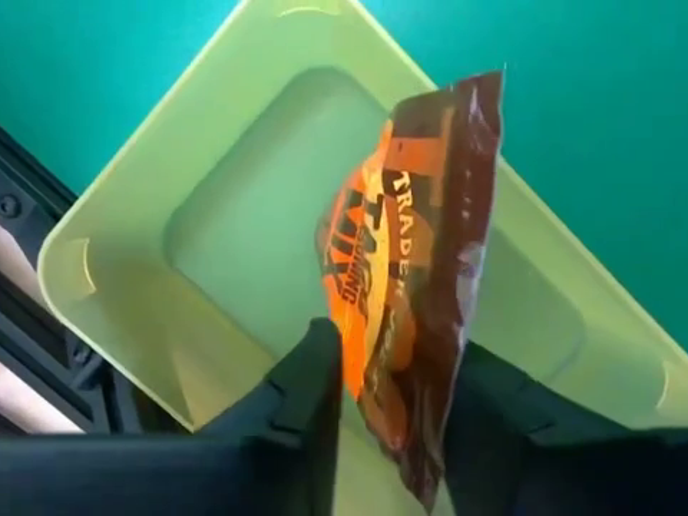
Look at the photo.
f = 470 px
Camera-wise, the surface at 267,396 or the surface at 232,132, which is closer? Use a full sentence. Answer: In the comparison between the surface at 267,396 and the surface at 232,132, the closer to the camera is the surface at 267,396.
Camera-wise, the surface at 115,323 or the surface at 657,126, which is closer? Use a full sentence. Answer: In the comparison between the surface at 115,323 and the surface at 657,126, the closer to the camera is the surface at 115,323.
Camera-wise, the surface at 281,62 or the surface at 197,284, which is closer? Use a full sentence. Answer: In the comparison between the surface at 281,62 and the surface at 197,284, the closer to the camera is the surface at 281,62.
